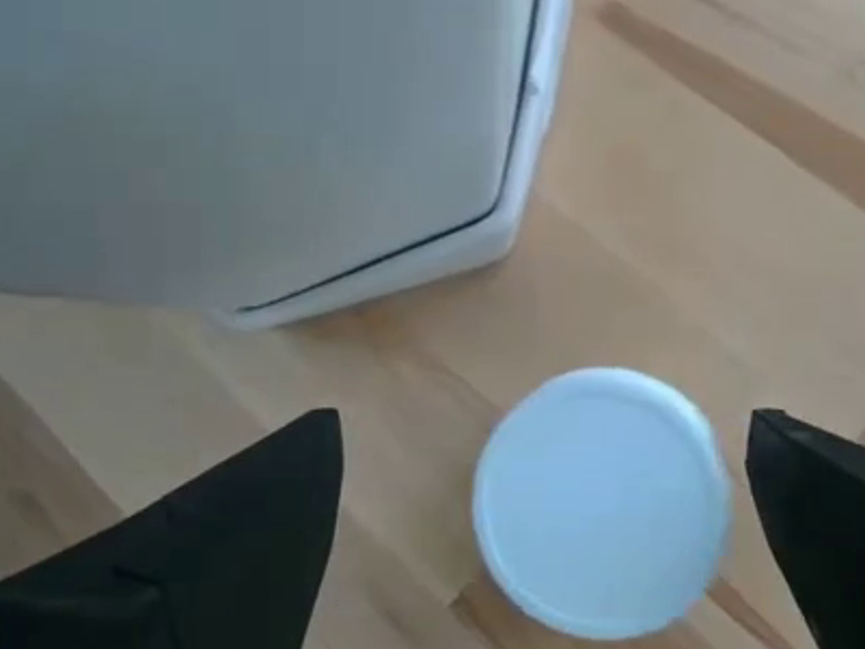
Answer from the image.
the white rounded cap near (602, 484) distance (gripper tips)	1.6cm
